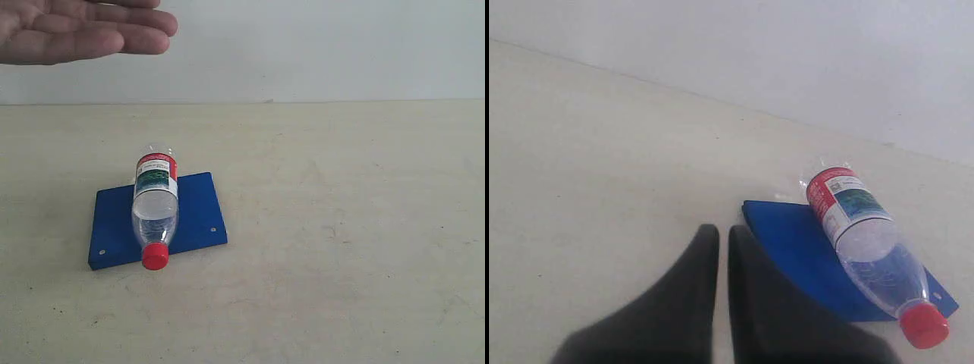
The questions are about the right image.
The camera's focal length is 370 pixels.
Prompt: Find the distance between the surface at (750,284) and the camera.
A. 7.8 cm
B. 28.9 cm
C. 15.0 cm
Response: A.

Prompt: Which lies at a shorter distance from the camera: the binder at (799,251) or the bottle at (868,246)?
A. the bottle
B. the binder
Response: A.

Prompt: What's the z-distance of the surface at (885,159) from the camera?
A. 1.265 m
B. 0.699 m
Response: B.

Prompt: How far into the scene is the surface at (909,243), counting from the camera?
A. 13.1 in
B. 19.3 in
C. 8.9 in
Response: B.

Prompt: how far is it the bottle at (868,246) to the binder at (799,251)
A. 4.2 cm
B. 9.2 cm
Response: B.

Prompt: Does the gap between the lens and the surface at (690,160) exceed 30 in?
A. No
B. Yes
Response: A.

